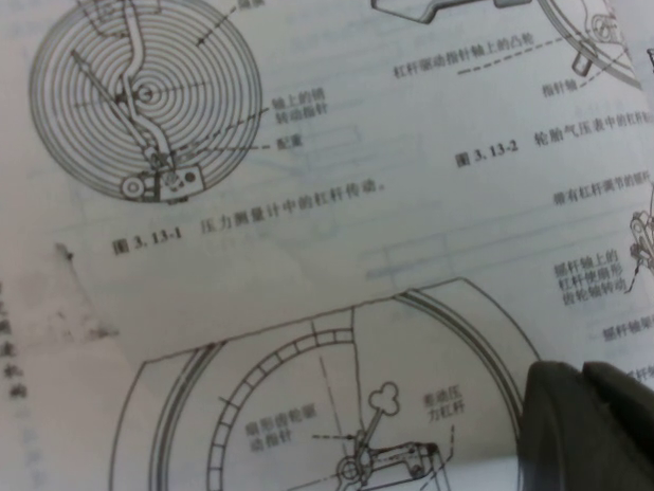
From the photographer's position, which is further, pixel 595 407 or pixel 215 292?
pixel 215 292

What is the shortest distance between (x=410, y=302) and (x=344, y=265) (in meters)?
0.01

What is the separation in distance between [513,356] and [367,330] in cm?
3.0

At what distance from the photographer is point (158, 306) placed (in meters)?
0.12

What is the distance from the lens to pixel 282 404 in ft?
0.40

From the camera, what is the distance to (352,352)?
12.4cm

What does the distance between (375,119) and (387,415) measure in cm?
6.0

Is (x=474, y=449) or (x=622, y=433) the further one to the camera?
(x=474, y=449)

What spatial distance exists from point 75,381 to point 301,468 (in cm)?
4.5

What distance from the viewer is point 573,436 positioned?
84 mm

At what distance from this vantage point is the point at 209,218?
12.5 centimetres

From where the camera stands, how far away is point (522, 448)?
117 mm

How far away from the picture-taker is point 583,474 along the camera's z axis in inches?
2.97

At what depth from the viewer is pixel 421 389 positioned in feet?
0.41

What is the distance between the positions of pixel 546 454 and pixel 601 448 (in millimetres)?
17

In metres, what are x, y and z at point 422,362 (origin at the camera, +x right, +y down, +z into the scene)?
(0.019, 0.023, 0.126)

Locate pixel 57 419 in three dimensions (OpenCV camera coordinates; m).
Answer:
(-0.049, 0.032, 0.117)

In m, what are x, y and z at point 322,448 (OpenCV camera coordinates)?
(-0.001, 0.038, 0.121)

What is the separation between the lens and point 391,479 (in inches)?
4.79

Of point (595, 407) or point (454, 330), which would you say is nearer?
point (595, 407)
